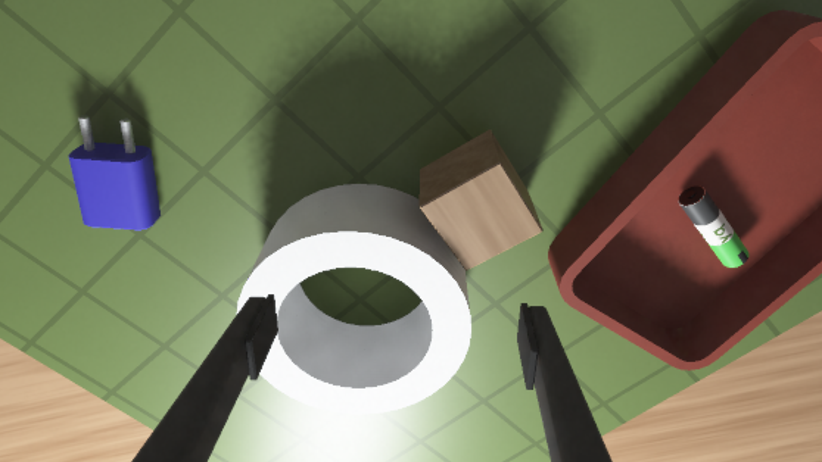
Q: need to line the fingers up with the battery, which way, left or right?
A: Right.
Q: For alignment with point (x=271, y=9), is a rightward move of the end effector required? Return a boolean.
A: False
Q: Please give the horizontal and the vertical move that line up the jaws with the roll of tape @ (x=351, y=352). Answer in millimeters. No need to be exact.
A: Left: 38 millimeters, then down: 110 millimeters.
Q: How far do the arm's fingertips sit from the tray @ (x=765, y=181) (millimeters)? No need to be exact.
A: 226 millimeters.
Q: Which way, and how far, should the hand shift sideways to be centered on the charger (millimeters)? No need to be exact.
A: Left: 143 millimeters.
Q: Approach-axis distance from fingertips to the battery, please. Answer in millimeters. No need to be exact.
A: 121 millimeters.
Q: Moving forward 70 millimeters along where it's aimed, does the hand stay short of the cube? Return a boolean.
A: True
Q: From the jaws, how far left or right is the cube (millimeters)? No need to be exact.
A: Right: 28 millimeters.
